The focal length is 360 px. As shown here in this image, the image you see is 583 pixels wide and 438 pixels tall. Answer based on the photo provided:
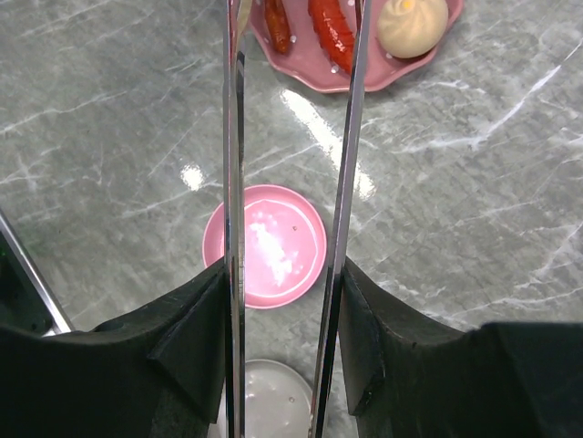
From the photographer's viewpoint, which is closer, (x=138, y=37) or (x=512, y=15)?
(x=512, y=15)

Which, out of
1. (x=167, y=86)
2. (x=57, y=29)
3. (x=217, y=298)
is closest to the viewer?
(x=217, y=298)

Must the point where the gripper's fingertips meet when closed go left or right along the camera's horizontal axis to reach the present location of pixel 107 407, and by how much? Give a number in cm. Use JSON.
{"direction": "left", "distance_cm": 2.4}

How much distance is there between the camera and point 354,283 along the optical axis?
0.107m

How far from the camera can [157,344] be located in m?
0.067

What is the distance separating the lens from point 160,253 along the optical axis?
372 millimetres

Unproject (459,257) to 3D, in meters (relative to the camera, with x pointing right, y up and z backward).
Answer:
(0.146, -0.037, -0.323)

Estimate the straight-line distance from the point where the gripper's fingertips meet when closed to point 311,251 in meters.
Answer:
0.187

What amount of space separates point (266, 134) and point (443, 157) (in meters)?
0.169

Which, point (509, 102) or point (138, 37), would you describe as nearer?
point (509, 102)

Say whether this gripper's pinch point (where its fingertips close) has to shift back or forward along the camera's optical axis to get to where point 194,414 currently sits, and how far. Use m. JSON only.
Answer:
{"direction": "back", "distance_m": 0.061}

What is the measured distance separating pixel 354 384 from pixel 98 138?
1.310 feet

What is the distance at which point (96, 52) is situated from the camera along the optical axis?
0.393 meters

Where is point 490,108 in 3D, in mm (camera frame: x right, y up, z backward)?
(174, 99, -323)

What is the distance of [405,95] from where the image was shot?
336 millimetres

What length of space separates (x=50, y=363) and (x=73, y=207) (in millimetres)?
413

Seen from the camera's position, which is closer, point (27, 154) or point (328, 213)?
point (328, 213)

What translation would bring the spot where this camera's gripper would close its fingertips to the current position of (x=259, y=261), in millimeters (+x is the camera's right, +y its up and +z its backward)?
(-32, -24, -192)

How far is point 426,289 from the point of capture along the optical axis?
0.327m

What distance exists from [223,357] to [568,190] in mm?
332

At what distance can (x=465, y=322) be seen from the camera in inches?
12.60

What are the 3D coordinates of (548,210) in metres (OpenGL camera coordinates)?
(0.220, 0.006, -0.312)

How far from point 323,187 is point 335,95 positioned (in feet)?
0.296

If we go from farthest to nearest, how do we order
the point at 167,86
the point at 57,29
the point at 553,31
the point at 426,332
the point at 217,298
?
the point at 57,29
the point at 167,86
the point at 553,31
the point at 217,298
the point at 426,332

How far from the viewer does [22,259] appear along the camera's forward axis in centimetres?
39.8

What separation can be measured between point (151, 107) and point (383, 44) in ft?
0.795

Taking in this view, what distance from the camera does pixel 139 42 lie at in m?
0.385
